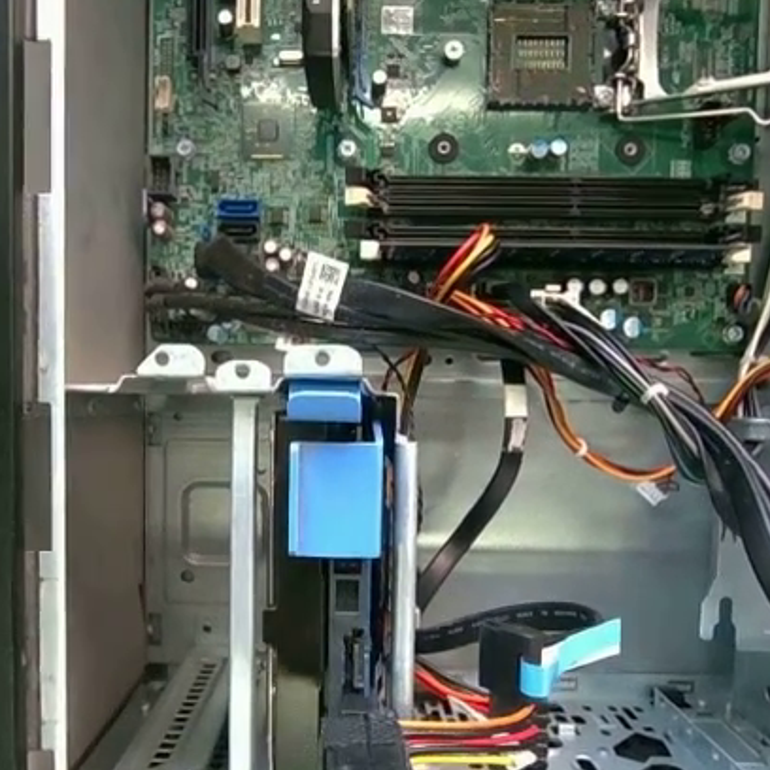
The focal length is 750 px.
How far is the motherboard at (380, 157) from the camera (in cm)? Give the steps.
Actual span ≈ 24.4 cm
Endpoints: (150, 152), (754, 167)
Span in pixels = √((754 − 150)² + (167 − 152)²) = 604 px
Depth = focal length × actual span / span in pixels = 750 × 24.4 / 604 = 30.3 cm
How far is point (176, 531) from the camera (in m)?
0.327
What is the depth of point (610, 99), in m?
0.297
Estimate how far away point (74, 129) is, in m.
0.225
